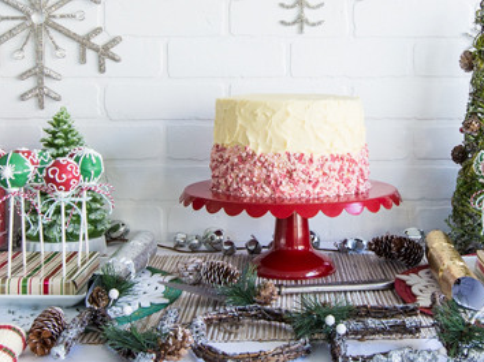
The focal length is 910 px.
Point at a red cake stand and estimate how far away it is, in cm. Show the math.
Position in the image: (290, 224)
Opposite edges: (178, 200), (399, 202)
Apparent span = √((399 − 178)² + (202 − 200)²) = 221 px
Actual span ≈ 29.5 cm
Distance from the camera = focal length × actual span ÷ apparent span = 910 × 29.5 ÷ 221 = 121.5 cm
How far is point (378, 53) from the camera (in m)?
1.433
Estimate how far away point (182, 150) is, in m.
1.451
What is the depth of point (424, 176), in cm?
146.2
